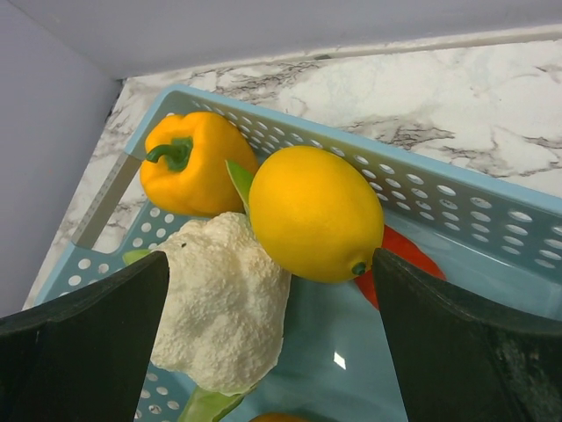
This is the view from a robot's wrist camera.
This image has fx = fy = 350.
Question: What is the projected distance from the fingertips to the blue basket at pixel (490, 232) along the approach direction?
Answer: Around 0.7 inches.

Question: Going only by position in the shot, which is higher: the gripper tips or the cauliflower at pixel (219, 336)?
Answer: The gripper tips.

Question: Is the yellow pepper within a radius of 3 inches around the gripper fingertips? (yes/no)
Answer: No.

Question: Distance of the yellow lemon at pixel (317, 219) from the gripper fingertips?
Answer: Around 1.1 inches.

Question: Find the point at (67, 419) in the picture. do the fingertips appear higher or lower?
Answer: Higher.

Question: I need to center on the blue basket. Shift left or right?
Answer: Right.

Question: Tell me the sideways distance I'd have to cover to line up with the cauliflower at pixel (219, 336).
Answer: Left 1.1 inches.

